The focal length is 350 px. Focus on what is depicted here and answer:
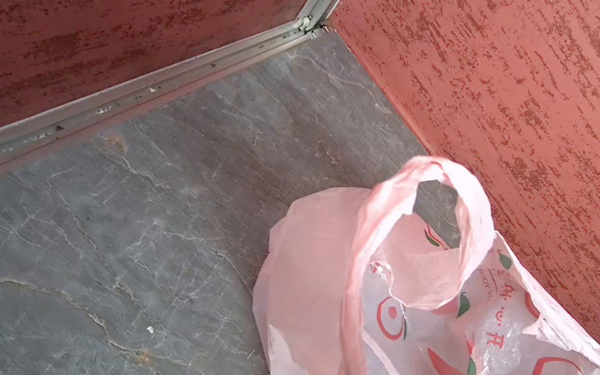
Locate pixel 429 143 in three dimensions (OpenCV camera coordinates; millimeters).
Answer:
(247, -77, 639)

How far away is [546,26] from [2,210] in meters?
0.614

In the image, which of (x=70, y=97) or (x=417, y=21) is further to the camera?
(x=417, y=21)

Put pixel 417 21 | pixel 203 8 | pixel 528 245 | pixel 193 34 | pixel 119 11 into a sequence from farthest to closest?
1. pixel 528 245
2. pixel 417 21
3. pixel 193 34
4. pixel 203 8
5. pixel 119 11

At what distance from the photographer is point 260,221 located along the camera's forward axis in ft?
1.305

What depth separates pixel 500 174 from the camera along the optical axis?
578 mm

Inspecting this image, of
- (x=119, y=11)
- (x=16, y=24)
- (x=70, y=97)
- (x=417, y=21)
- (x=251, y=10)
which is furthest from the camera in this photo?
(x=417, y=21)

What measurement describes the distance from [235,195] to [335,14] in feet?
1.321

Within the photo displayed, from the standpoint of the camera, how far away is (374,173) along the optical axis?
0.522 metres

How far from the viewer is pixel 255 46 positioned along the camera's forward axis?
578mm

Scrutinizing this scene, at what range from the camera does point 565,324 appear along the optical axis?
212 mm

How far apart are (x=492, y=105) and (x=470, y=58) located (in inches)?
3.04

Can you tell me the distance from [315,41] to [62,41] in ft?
1.127

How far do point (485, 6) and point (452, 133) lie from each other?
0.195 meters

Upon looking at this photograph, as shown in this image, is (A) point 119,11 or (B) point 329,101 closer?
(A) point 119,11

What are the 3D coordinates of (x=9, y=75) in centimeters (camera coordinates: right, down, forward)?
(-22.3, -8.1, 32.7)

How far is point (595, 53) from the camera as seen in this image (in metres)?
0.420

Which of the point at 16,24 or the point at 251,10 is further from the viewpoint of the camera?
the point at 251,10

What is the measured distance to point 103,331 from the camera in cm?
29.5

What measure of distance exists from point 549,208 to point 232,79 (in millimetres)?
543

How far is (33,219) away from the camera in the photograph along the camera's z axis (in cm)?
30.8

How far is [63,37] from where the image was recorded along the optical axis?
33.3 cm

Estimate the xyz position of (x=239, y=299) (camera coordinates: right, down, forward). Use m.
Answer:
(-0.055, 0.102, 0.352)
